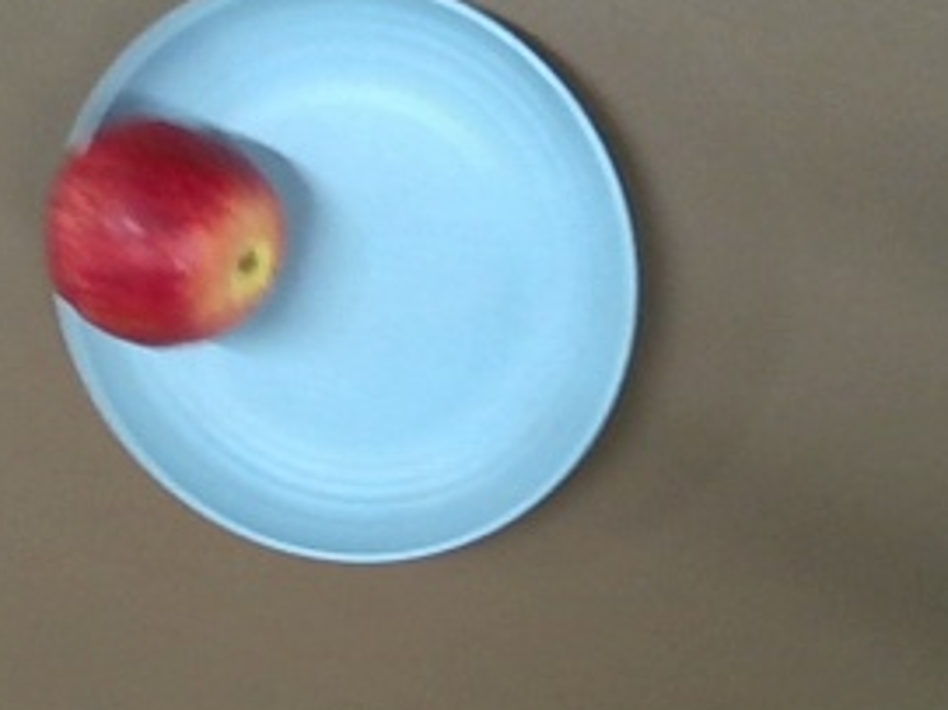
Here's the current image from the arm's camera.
Question: Please report the distance between the lens and the apple. I need it in centimeters.
Answer: That's 40.6 centimeters.

Question: How much is the width of the apple (centimeters)?
Answer: I'd put it at 7.5 centimeters.

